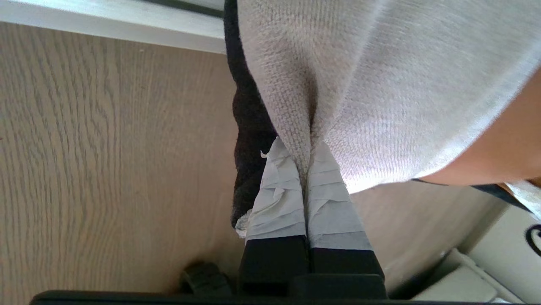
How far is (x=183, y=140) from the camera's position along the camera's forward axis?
1.149ft

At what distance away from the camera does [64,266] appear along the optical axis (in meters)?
0.335

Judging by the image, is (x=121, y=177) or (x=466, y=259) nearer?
(x=121, y=177)

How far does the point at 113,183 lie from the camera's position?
32.0 cm

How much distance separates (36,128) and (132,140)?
0.086m

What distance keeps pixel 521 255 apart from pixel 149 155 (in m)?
1.932

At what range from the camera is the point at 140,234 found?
37.7 centimetres

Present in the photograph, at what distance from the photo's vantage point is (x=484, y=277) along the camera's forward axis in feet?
5.167

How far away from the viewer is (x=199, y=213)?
42.4 centimetres

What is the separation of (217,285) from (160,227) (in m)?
0.144

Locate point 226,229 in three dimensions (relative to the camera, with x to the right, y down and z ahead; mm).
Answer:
(-80, 129, 481)

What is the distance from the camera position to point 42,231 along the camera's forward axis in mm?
299

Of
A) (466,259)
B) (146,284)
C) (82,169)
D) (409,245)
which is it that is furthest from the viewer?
(466,259)

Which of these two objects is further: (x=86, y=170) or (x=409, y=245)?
(x=409, y=245)

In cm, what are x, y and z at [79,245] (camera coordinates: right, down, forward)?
(-23.6, 11.0, 33.3)

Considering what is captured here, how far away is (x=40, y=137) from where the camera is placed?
0.261m

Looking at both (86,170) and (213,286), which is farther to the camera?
(213,286)

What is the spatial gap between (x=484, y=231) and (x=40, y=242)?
6.470 ft

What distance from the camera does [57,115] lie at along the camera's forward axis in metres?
0.262

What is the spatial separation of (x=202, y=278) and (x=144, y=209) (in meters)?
0.171

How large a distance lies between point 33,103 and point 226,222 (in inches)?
12.14

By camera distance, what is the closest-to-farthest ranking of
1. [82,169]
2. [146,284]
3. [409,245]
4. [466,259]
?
[82,169]
[146,284]
[409,245]
[466,259]

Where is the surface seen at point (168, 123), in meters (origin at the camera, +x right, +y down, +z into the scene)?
(-0.124, -0.039, 0.329)
